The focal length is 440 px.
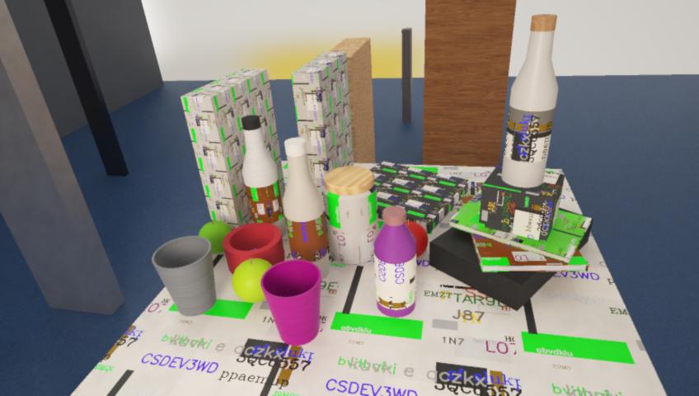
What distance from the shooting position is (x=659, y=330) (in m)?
1.601

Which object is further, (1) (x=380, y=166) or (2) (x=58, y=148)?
(2) (x=58, y=148)

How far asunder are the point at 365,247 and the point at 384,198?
0.191 meters

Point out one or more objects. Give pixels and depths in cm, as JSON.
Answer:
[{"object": "cup", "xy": [189, 279], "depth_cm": 61.7}, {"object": "bottle", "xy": [532, 109], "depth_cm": 59.0}, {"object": "box", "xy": [226, 139], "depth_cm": 75.1}]

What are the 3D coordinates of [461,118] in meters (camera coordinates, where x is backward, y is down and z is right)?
(-2.760, -0.499, 0.701)

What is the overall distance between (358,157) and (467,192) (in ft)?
5.116

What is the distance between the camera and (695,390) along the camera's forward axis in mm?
1381

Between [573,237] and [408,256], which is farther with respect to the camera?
[573,237]

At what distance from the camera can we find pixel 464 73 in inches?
103.42

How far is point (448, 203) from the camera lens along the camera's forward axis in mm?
858

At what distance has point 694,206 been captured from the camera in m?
2.308

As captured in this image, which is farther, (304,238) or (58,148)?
(58,148)

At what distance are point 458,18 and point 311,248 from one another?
222.0 centimetres

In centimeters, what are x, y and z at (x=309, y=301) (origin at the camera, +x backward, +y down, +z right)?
(-55.7, 13.1, -5.1)

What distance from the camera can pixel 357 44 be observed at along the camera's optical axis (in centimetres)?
245.9

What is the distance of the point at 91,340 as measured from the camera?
1.741 m

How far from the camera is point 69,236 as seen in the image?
1.676 m

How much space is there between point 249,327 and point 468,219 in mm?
379
